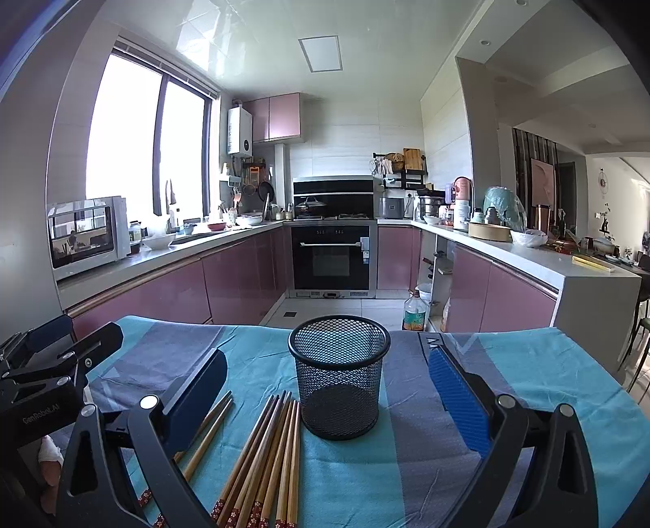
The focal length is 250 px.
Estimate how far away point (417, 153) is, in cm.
253.0
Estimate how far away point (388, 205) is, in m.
2.36
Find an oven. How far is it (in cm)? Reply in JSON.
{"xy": [332, 254], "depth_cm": 247.9}
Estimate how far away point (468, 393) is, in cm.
6.9
